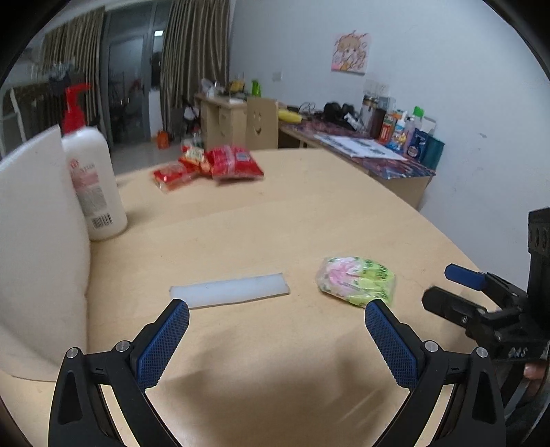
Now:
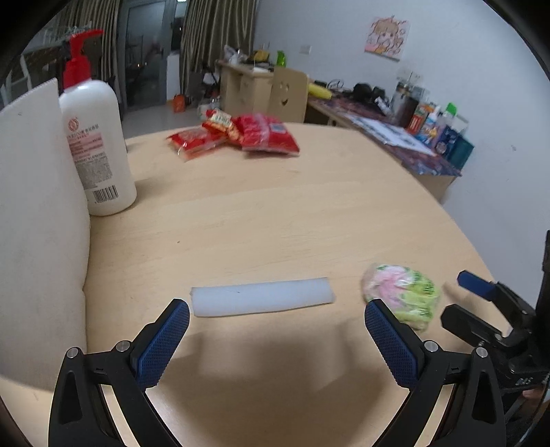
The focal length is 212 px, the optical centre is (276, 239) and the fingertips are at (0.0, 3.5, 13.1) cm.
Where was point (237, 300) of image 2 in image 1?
[207, 295]
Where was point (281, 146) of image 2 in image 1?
[247, 173]
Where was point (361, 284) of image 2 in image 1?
[316, 276]
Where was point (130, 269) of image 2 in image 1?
[124, 278]
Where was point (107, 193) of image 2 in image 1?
[103, 220]
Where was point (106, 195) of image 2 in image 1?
[102, 222]
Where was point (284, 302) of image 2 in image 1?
[246, 294]
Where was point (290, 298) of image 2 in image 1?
[252, 291]
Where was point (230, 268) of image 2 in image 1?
[203, 272]
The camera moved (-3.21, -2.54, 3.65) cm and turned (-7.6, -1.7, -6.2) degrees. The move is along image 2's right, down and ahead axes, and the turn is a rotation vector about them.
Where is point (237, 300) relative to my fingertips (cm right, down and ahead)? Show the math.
Match in image 1: (207, 295)
Lens distortion: small
Corrected for the turn = (207, 295) rotated by (7.6, 1.7, 6.2) degrees = (211, 258)
Parallax in y = 258 − 300 = -42 px
Pixels from centre = 258 − 239 = 19 px
Depth = (focal length × move down − pixels from centre × move ahead) / parallax = (212 × (-2.54) − 19 × 3.65) / (-42) = (-538.48 − 69.35) / (-42) = -607.83 / (-42) = 14.5 cm
Right of the camera ≈ -2.8 cm
Down from the camera ≈ 4.4 cm
From the fingertips = (right, down, depth) − fingertips = (-2.8, 4.4, 14.5) − (0.0, 3.5, 13.1) = (-2.8, 0.9, 1.4) cm
Between the fingers? maybe
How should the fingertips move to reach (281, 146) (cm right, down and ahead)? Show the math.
Match in image 1: (247, 173)
Lens distortion: too large to triangulate
Depth by eye ≈ 28.7 cm
Right of the camera ≈ 0.7 cm
Down from the camera ≈ -13.4 cm
From the fingertips = (right, down, depth) − fingertips = (0.7, -13.4, 28.7) − (0.0, 3.5, 13.1) = (0.7, -16.9, 15.6) cm
Between the fingers? no
